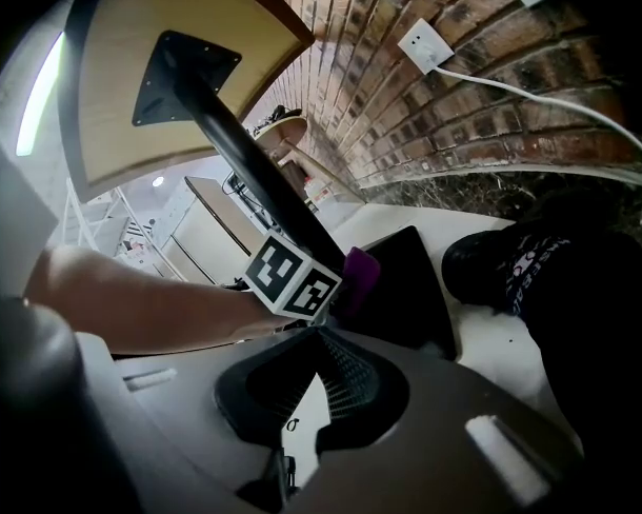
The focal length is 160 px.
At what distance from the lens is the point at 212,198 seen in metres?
2.185

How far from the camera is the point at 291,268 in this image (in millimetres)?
146

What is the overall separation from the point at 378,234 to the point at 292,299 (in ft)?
1.808

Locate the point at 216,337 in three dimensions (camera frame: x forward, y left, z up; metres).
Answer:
(0.125, 0.098, -0.076)

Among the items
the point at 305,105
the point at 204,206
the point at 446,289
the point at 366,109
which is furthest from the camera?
the point at 204,206

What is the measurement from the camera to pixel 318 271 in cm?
15.2

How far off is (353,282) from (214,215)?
2490 millimetres

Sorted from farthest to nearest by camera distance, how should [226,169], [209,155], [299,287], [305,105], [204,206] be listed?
[226,169]
[204,206]
[305,105]
[209,155]
[299,287]

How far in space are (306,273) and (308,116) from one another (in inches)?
44.64

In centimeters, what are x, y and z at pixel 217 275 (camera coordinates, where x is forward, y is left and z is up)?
(237.6, 172.8, -31.3)

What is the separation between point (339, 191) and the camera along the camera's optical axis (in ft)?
5.152

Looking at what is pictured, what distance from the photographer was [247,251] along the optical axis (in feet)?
7.637

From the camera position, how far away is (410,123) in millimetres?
323

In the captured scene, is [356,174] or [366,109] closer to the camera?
[366,109]

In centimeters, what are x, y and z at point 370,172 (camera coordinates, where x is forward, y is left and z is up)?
(74.7, -26.0, 44.0)

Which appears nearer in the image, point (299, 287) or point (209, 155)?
point (299, 287)

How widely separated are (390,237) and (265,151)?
950 millimetres

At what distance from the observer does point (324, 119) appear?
699 mm

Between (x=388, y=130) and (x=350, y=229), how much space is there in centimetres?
53.5

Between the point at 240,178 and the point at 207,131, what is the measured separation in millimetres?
132

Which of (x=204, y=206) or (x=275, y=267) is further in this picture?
(x=204, y=206)

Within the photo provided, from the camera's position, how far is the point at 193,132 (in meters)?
0.365

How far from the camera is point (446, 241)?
0.336 m
